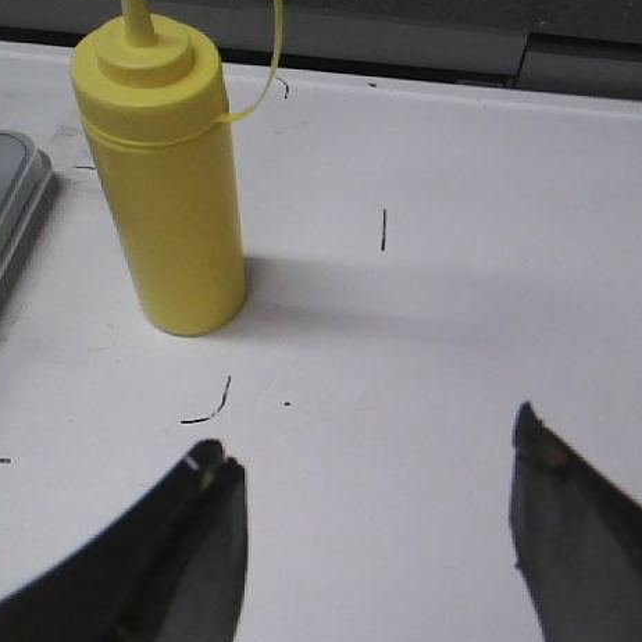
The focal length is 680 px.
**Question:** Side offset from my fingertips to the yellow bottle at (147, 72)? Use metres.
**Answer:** left: 0.088m

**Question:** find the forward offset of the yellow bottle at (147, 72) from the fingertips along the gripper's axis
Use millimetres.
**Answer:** approximately 185mm

